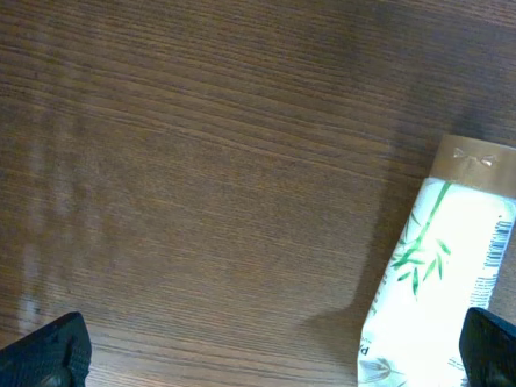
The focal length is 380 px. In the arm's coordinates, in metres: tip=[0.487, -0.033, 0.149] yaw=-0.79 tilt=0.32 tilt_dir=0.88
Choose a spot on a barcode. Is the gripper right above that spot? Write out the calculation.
Barcode: at (497, 245)
Spot straight below the gripper: (284, 215)
Error right in the image ≈ 0.116 m
Error up in the image ≈ -0.007 m
Image right, in the arm's axes = (cos(yaw), sin(yaw)) = (cos(-0.79), sin(-0.79)) = (0.704, -0.710)
Image up, in the arm's axes = (-sin(yaw), cos(yaw)) = (0.710, 0.704)
Move = error right * image right + error up * image up = 0.116 * (0.704, -0.710) + (-0.007) * (0.710, 0.704) = (0.077, -0.087) m
Goal = tip + move = (0.487, -0.033) + (0.077, -0.087) = (0.564, -0.120) m
Distance to move = sqrt(0.077^2 + (-0.087)^2) = 0.116 m
Lined up (within 0.02 m)? 0.116 >= 0.02, so no
